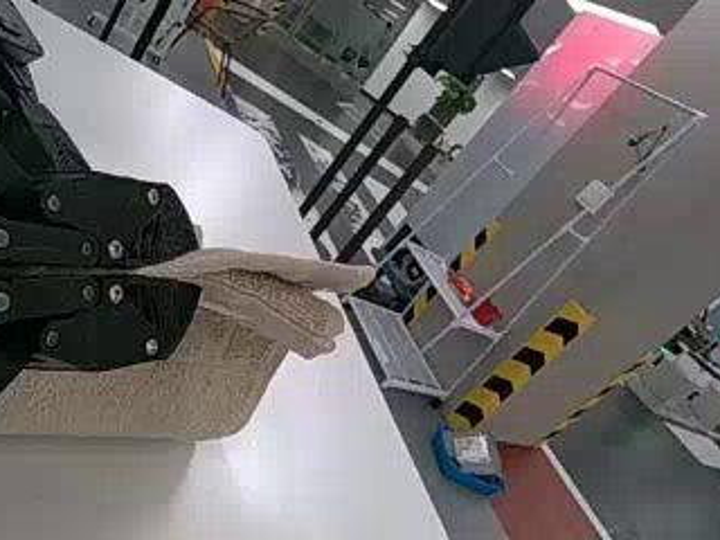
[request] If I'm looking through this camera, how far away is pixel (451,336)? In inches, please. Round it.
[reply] The depth is 93in.
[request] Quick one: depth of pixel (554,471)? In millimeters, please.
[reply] 2656mm or so.
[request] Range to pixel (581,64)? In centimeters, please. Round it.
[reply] Maybe 240cm.
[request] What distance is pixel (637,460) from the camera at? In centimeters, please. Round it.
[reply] Its depth is about 386cm.
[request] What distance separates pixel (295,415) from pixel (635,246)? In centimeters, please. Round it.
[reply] Roughly 190cm in a straight line.
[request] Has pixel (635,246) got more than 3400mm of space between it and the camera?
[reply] no
